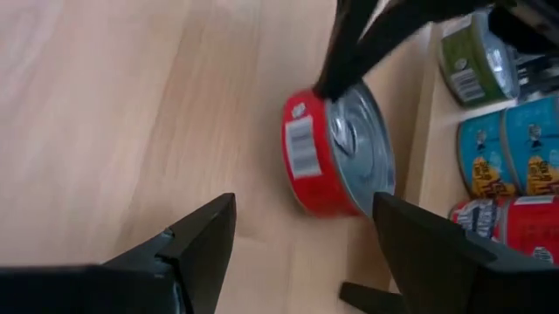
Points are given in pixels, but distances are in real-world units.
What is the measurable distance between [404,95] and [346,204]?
0.637 ft

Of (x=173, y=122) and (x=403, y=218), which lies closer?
(x=403, y=218)

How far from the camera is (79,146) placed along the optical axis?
121 mm

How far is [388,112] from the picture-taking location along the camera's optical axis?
0.873ft

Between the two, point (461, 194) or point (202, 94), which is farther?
point (461, 194)

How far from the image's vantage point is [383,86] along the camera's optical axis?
0.270m

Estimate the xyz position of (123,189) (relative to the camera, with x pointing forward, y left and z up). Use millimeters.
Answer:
(127, 71, -15)

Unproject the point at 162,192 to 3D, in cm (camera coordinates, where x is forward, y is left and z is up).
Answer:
(13.7, 5.7, -1.7)

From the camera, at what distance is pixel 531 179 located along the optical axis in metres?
0.200

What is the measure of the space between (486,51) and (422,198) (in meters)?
0.135

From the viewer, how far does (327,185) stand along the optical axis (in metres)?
0.144

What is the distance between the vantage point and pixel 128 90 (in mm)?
137

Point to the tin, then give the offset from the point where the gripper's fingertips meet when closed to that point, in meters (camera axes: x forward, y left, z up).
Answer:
(336, 166), offset (0.030, -0.017, 0.014)

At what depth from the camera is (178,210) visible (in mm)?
140

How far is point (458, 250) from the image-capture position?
0.064 meters

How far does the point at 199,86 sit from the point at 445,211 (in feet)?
0.637

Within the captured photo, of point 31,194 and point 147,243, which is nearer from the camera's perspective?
point 147,243

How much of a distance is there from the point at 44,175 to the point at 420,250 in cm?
13.8
